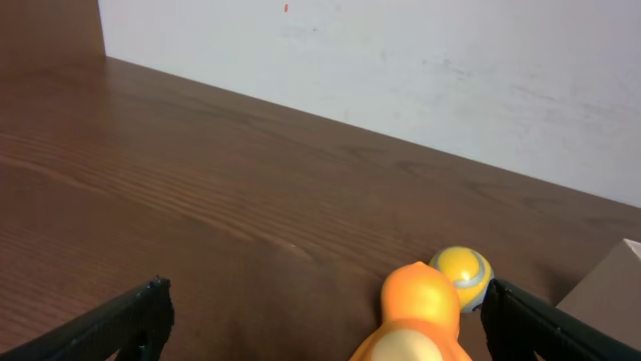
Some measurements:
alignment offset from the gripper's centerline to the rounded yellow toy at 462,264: Right: 12.1cm; down: 11.6cm
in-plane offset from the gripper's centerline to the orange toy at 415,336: Right: 5.8cm; down: 10.3cm
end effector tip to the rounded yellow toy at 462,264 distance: 22.6cm
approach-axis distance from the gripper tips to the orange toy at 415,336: 6.8cm
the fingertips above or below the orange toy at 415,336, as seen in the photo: Above
